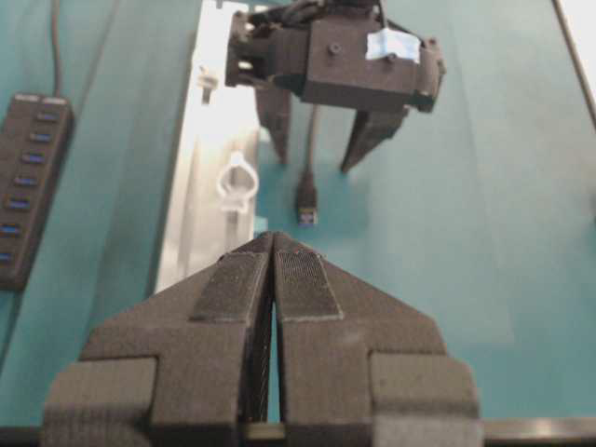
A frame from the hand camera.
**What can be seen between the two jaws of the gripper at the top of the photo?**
a cable with a plug

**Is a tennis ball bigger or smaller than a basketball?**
A tennis ball is smaller than a basketball.

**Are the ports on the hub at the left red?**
No, they are blue.

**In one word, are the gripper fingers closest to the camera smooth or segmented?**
segmented

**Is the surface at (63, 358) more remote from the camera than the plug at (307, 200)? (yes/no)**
No

